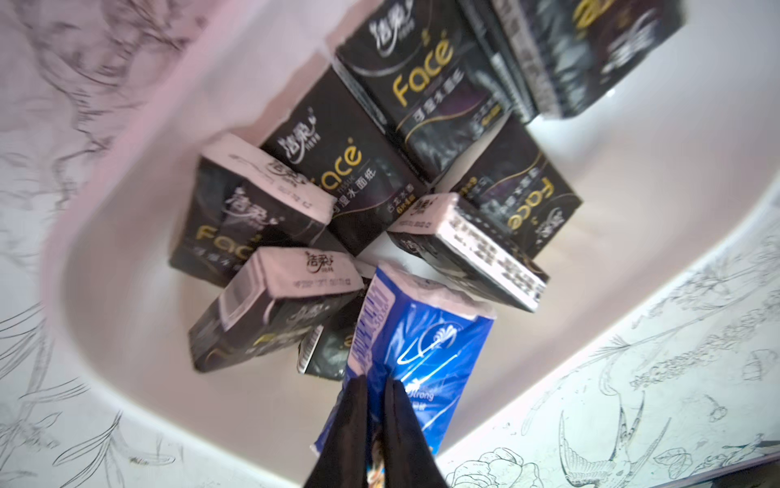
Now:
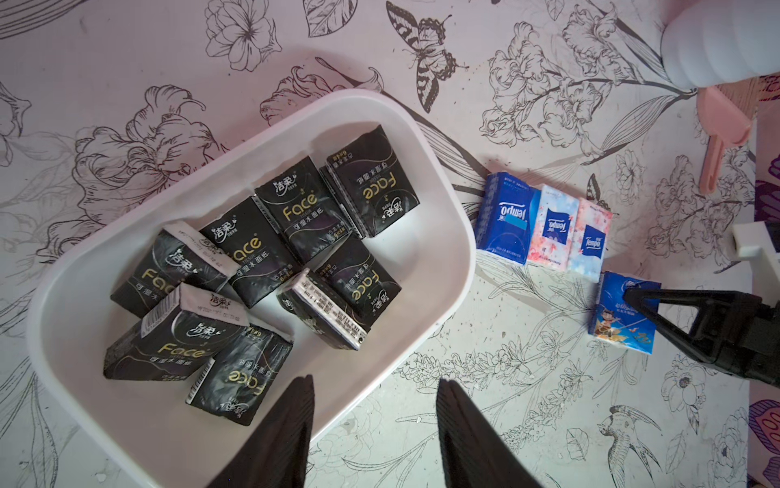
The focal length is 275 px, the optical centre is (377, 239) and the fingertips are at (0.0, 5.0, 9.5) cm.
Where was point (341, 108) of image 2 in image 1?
out of view
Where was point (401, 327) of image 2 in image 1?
[597, 271]
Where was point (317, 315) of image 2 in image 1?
[474, 270]
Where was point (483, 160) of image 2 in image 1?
out of view
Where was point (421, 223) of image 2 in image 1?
[636, 80]
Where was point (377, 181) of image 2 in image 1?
out of view
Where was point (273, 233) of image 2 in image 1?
[376, 131]
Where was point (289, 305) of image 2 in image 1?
[412, 247]
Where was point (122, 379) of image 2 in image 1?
[217, 368]
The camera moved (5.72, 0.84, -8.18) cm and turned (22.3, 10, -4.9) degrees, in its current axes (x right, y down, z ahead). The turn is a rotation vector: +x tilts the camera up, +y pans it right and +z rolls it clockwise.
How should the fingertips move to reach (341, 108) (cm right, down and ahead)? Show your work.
In image 1: out of view, so can't triangulate
Depth ≈ 18.1 cm
Right of the camera ≈ -2.3 cm
Down from the camera ≈ -8.1 cm
Offset = (right, down, depth) - fingertips = (-2.3, -8.1, 18.1) - (0.0, 5.0, 9.5) = (-2.3, -13.1, 8.6) cm
Between the fingers? no
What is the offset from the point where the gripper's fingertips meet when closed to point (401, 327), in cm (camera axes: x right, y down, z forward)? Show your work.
In image 1: (597, 271)
Lens distortion: small
Without the rotation = (597, 271) rotated by (-22.3, -10, 4.9) degrees = (542, 398)
Shift in x = 542 - 401 = 141 px
Pixels from centre = 542 - 377 = 165 px
Depth = (focal length · move right - pixels from centre · move ahead) / shift = (275 · 5.72 - 165 · (-8.18)) / 141 = (1573 - (-1349.7)) / 141 = 2922.7 / 141 = 20.7 cm
Right of the camera ≈ 1.8 cm
Down from the camera ≈ 6.2 cm
Offset = (right, down, depth) - fingertips = (1.8, 6.2, 20.7) - (0.0, 5.0, 9.5) = (1.8, 1.2, 11.2) cm
Between the fingers? no
